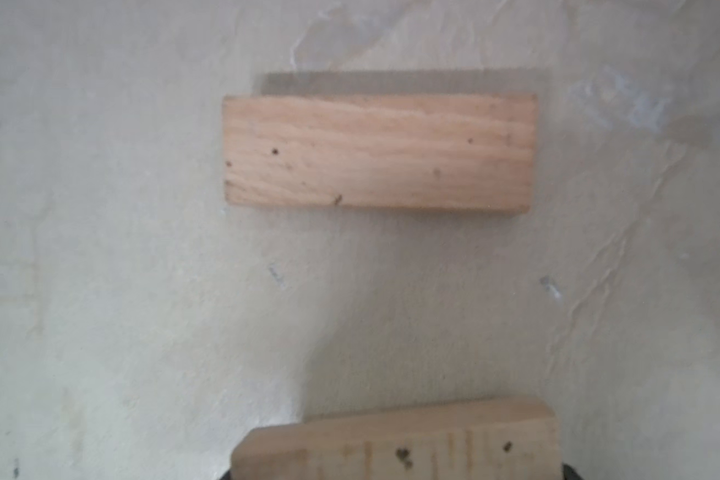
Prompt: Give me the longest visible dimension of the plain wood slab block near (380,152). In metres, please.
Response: Approx. 0.074 m.

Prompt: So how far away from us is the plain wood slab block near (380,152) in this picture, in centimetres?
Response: Approx. 8.8 cm.

